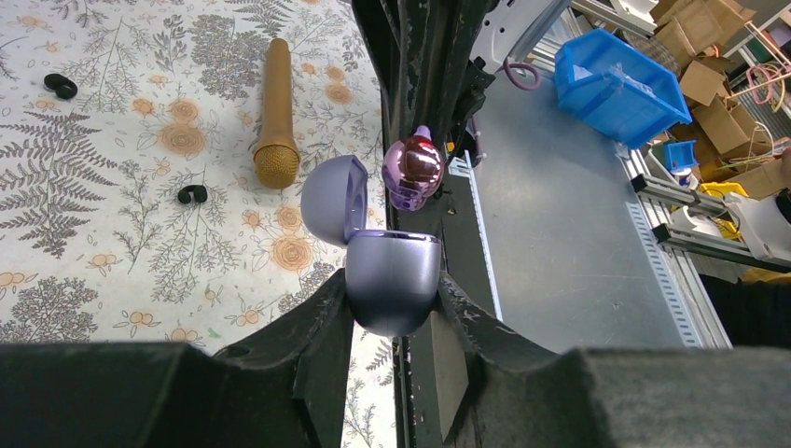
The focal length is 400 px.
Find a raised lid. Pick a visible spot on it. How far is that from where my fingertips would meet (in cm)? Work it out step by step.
Where the fingertips would meet: pixel (391, 278), depth ≈ 14.9 cm
Raised lid: pixel (328, 198), depth ≈ 11.4 cm
Ahead = object depth − fingertip depth = 11.4 − 14.9 = -3.5 cm
Right of the fingertips ≈ -1.7 cm
Down from the fingertips ≈ -2.7 cm
Straight-line distance = √(ahead² + right² + down²) = √((-3.5)² + (-1.7)² + (-2.7)²) = 4.7 cm
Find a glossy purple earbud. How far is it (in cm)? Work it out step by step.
Location: (412, 173)
Edge pixels: (398, 140), (426, 199)
Size in pixels = √((426 − 398)² + (199 − 140)²) = 65 px
Actual size ≈ 1.9 cm
Depth = focal length × actual size ÷ size in pixels = 400 × 1.9 ÷ 65 = 11.7 cm
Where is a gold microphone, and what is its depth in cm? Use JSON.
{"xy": [276, 112], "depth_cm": 45.3}
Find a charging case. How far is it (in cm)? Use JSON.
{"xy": [392, 280], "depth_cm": 10.6}
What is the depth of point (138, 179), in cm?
38.8
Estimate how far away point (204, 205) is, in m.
0.402
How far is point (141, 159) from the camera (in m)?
0.399
